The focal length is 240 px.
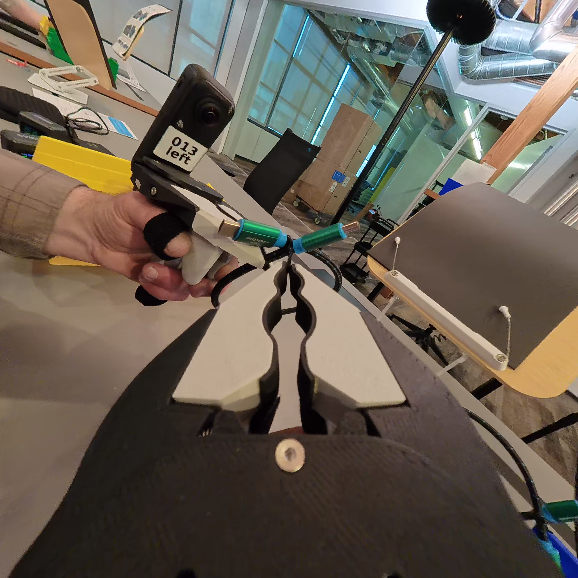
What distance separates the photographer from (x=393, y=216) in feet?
15.213

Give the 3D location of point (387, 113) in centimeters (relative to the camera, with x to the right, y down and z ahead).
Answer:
(174.9, -312.1, 430.1)

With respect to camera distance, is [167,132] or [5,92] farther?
[5,92]

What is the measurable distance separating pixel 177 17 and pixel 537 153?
5297mm

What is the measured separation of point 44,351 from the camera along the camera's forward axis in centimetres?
24.7

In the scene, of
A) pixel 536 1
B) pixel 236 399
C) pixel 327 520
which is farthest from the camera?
pixel 536 1

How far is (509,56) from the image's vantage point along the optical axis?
101.61 inches

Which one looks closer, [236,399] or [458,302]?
[236,399]

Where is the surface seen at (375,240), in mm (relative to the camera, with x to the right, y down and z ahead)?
(1676, -930, 4697)

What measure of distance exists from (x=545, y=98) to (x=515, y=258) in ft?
8.617

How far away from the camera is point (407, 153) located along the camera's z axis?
4.622m

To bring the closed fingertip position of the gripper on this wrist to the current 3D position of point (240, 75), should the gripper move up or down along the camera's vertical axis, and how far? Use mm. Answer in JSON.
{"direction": "up", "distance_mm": 3644}

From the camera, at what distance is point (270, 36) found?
4.051 meters

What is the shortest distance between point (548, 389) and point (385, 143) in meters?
1.827

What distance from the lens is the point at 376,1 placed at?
8.964ft

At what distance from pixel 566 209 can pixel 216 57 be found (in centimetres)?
572.2

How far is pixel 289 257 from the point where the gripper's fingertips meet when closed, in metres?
0.009

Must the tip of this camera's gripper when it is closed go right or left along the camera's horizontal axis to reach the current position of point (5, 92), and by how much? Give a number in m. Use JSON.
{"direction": "left", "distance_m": 0.738}

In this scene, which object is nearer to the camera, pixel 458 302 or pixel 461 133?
pixel 458 302

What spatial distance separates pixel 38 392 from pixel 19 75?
1.371 m

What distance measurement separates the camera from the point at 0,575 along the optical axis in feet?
0.479

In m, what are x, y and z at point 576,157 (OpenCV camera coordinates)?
(3.545, -1.623, 2.989)

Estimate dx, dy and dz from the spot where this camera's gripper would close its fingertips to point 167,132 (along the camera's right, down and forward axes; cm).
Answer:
(-10.2, -11.7, 5.1)

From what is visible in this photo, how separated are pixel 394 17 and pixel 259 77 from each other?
2524 mm

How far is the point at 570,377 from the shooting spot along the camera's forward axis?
0.332m

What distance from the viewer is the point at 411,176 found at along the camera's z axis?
4486mm

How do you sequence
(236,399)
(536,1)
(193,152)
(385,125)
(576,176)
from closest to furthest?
(236,399) < (193,152) < (536,1) < (576,176) < (385,125)
